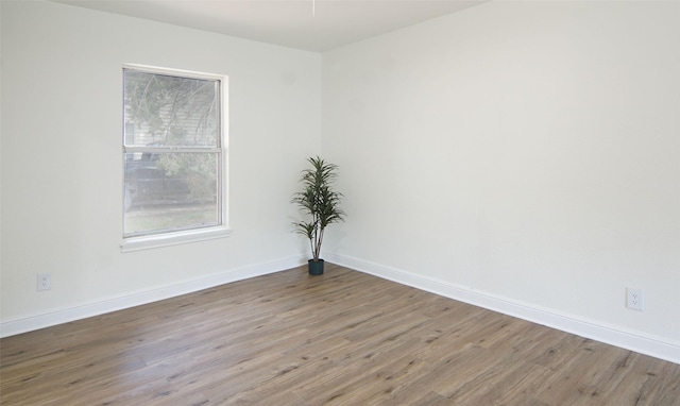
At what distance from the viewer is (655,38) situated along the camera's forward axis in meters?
2.53

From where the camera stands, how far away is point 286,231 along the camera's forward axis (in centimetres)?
470

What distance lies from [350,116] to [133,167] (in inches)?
88.0

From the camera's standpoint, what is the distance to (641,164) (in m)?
2.62

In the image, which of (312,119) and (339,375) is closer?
(339,375)

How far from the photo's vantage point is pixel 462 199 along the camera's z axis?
3594mm

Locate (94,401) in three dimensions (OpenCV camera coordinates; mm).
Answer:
(-1296, 1044, 2195)

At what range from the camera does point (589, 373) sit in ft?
8.02

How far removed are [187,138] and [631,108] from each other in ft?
11.7

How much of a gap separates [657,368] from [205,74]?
13.6 ft

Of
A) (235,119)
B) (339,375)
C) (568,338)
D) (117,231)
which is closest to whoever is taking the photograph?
(339,375)

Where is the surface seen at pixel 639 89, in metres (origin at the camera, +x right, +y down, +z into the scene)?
(1.87, -0.71, 2.61)

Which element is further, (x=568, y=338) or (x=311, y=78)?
(x=311, y=78)

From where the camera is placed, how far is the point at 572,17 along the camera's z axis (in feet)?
9.34

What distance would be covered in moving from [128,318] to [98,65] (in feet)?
6.64

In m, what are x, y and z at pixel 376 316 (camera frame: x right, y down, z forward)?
(0.29, 0.91, 3.35)

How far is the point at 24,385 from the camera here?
7.72 feet

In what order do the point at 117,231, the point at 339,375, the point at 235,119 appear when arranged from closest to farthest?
1. the point at 339,375
2. the point at 117,231
3. the point at 235,119

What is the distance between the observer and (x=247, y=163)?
4285 millimetres

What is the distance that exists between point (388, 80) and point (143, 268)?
9.47ft

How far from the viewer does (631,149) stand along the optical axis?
265 centimetres

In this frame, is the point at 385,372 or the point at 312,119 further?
the point at 312,119

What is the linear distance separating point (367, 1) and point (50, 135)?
2.60 m
